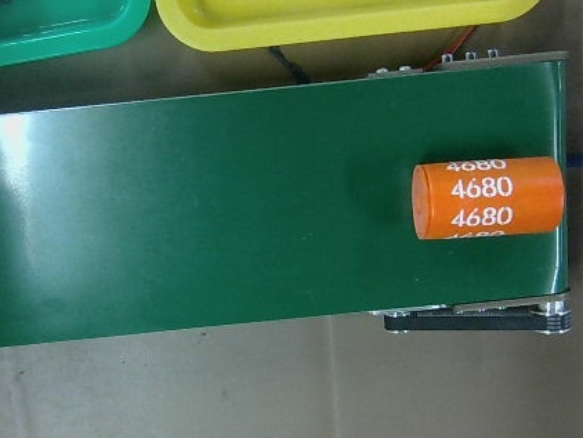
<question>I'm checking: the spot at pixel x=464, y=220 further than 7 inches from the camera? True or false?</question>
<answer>true</answer>
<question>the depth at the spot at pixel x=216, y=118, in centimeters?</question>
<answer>40.1 centimeters from the camera.</answer>
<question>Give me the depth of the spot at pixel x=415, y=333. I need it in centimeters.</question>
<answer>Approximately 49.8 centimeters.</answer>
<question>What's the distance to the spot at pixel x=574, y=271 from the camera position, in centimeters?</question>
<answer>Close to 49.2 centimeters.</answer>
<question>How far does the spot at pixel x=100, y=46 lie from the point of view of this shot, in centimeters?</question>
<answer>About 43.6 centimeters from the camera.</answer>
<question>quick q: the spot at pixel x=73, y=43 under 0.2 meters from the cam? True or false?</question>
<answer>false</answer>
